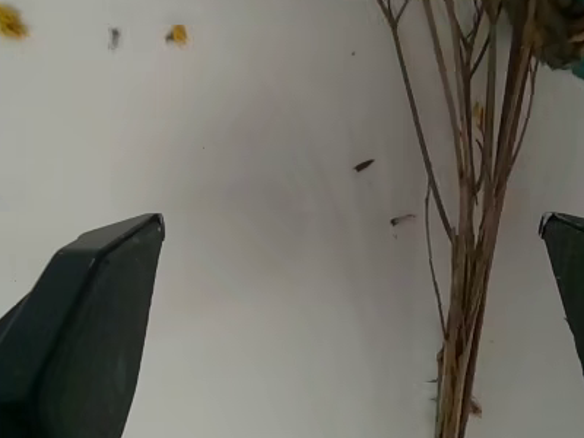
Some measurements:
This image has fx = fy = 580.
the thin brown stems seen at (x=472, y=278) range from camera:
158 mm
distance the spot at pixel (x=361, y=151) to the spot at pixel (x=402, y=246):
31 mm
the spot at pixel (x=478, y=146) observed depth:
163 mm
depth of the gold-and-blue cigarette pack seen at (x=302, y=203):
No gold-and-blue cigarette pack visible
